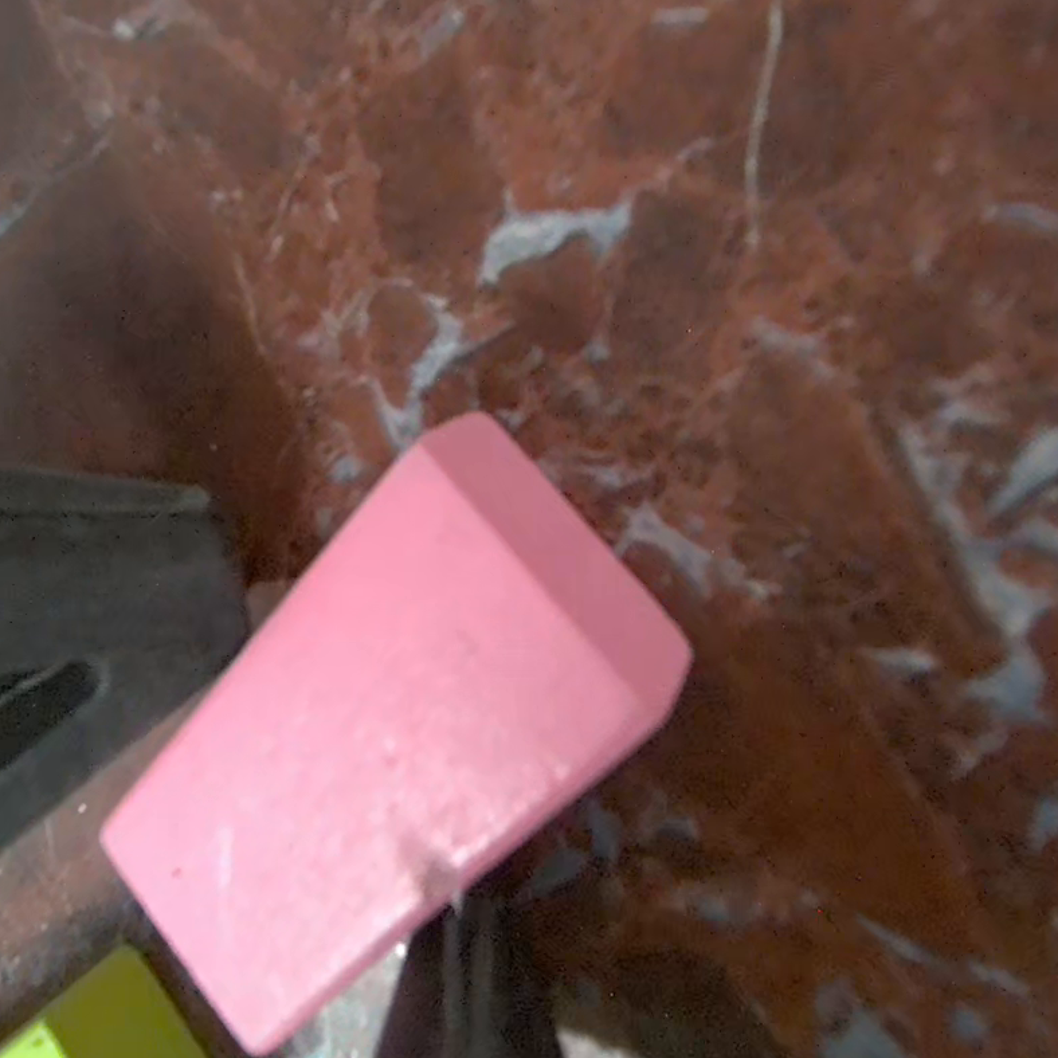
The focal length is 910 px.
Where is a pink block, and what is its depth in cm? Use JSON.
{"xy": [467, 659], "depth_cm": 7.6}
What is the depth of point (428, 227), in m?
0.088
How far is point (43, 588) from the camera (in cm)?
7.8
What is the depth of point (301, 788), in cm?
8.5
